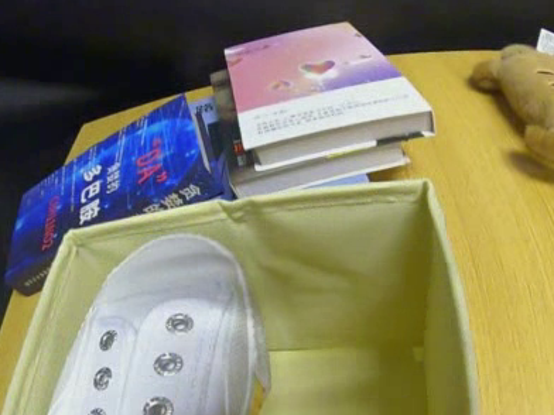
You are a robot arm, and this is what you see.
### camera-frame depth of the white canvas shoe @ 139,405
5 inches.

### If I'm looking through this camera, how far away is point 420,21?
25 inches.

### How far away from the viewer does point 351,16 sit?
25 inches.

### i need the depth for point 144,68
27 inches.

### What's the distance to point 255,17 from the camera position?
25 inches.

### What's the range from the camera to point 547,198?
15 inches.

